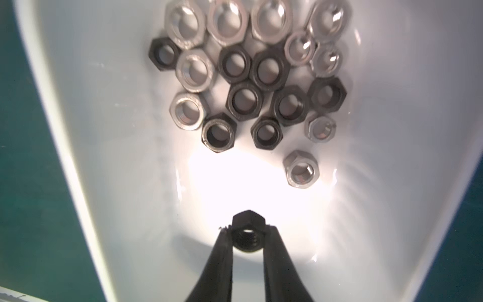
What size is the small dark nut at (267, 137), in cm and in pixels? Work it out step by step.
True span ≈ 2.4 cm
Edges: (261, 116), (271, 149)
Apparent span = √((271 − 261)² + (149 − 116)²) = 34 px
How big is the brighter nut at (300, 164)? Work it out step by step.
True span ≈ 2.9 cm
Edges: (297, 150), (306, 188)
Apparent span = √((306 − 297)² + (188 − 150)²) = 39 px
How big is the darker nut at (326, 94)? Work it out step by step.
True span ≈ 2.5 cm
Edges: (309, 98), (346, 91)
Apparent span = √((346 − 309)² + (98 − 91)²) = 38 px
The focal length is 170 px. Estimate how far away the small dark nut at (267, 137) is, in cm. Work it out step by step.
Distance from the camera = focal length × true span ÷ apparent span = 170 × 2.4 ÷ 34 = 12.0 cm
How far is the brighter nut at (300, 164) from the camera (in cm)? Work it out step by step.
Distance from the camera = focal length × true span ÷ apparent span = 170 × 2.9 ÷ 39 = 12.6 cm
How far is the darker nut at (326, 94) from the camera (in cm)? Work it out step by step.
Distance from the camera = focal length × true span ÷ apparent span = 170 × 2.5 ÷ 38 = 11.2 cm
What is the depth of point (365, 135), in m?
0.12
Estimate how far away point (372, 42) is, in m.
0.10
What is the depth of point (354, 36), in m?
0.10
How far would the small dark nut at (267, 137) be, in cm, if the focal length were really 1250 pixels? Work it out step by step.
Distance from the camera = focal length × true span ÷ apparent span = 1250 × 2.4 ÷ 34 = 88.2 cm
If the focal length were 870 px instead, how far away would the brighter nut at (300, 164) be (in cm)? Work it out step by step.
Distance from the camera = focal length × true span ÷ apparent span = 870 × 2.9 ÷ 39 = 64.7 cm
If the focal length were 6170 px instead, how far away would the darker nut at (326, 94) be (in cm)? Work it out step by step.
Distance from the camera = focal length × true span ÷ apparent span = 6170 × 2.5 ÷ 38 = 405.9 cm
